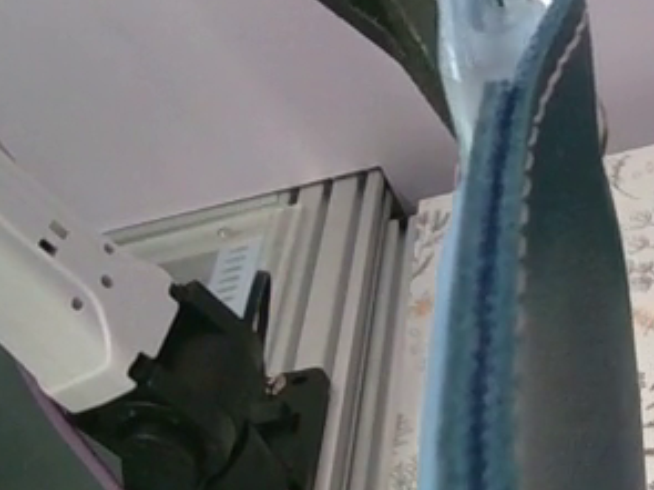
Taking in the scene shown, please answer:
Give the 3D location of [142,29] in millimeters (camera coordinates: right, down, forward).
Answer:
(-126, -151, 721)

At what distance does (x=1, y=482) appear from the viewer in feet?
2.211

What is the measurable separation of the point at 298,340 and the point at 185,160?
21.0cm

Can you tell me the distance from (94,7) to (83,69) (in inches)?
2.15

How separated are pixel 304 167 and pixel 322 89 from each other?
77mm

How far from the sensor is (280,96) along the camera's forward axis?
29.18 inches

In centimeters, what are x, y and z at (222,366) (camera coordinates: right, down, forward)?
(-4.8, 6.0, 47.4)

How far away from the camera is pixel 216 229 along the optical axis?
795mm

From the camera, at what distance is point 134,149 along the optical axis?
796 mm

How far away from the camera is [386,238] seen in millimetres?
721

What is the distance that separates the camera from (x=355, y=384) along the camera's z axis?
1.997ft

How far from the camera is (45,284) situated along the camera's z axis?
0.420 m

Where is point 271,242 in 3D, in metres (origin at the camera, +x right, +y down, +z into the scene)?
(-0.039, -0.001, 0.753)

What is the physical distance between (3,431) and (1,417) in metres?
0.016

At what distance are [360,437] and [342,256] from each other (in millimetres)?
172

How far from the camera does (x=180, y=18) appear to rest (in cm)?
71.0

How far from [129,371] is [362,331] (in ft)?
0.755

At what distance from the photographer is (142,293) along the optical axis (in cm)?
45.5
